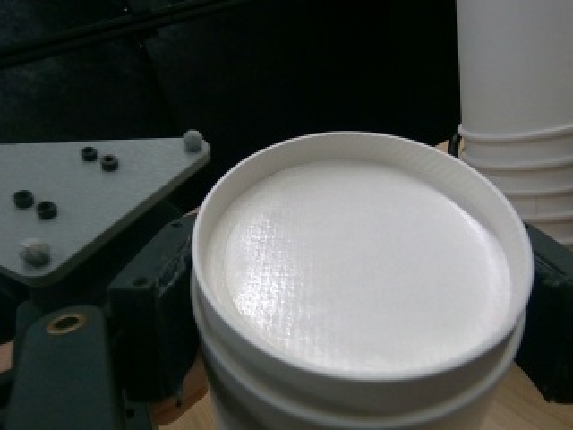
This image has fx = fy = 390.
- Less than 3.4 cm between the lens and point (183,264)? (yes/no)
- No
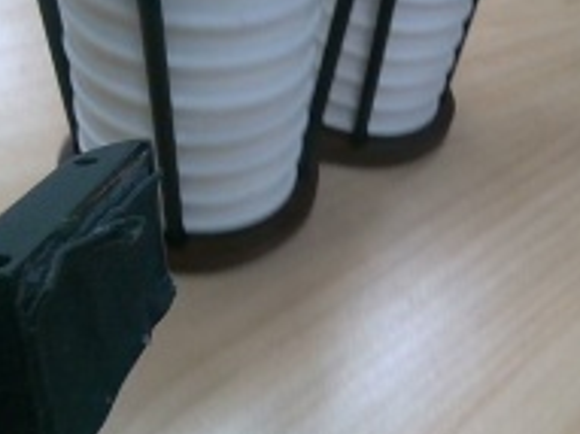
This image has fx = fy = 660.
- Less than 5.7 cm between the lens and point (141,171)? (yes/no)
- No
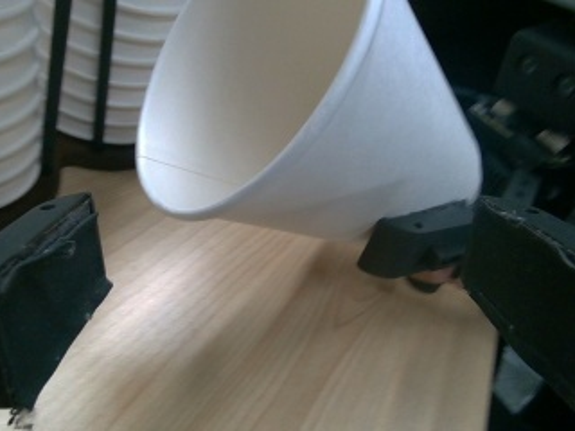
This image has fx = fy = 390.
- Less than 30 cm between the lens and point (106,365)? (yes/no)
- Yes
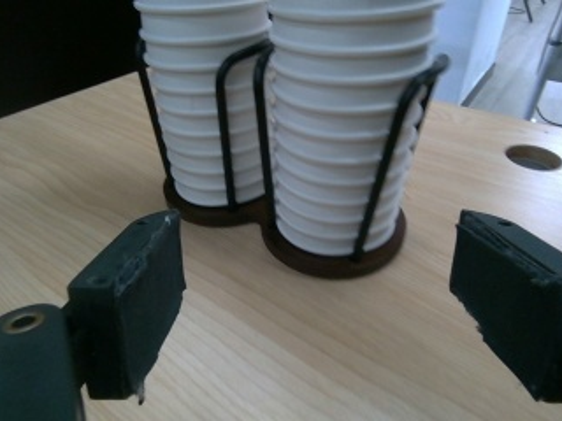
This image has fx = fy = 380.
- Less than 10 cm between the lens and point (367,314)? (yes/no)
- No
